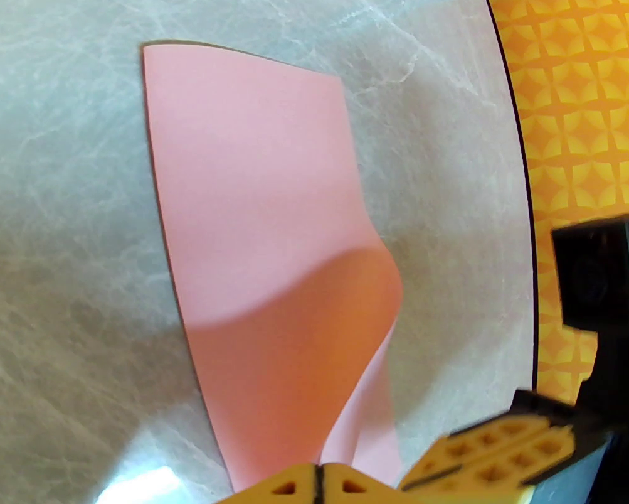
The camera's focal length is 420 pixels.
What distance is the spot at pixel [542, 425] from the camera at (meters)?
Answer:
~0.124 meters.
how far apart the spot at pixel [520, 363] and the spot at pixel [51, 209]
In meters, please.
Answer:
~0.461 meters.
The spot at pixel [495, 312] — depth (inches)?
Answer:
~13.1 inches.
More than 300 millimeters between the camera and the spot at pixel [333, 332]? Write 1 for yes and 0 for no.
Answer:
0
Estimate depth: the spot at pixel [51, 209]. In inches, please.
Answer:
~3.3 inches.
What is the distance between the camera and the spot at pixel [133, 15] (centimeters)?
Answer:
~9.9 centimeters.
